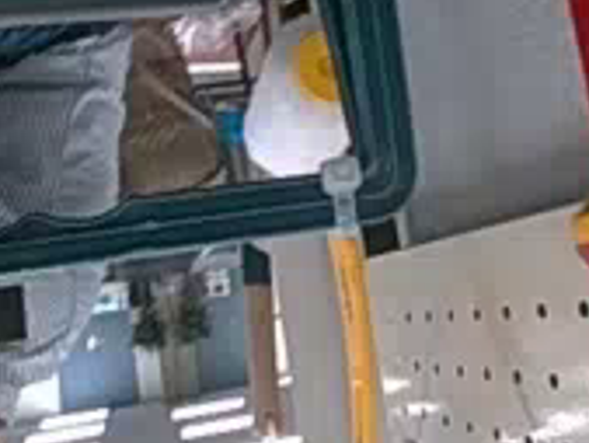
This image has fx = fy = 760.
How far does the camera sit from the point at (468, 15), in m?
Roughly 0.40 meters.
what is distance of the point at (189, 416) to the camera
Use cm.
The depth is 438 centimeters.
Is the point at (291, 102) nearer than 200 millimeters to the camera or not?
nope
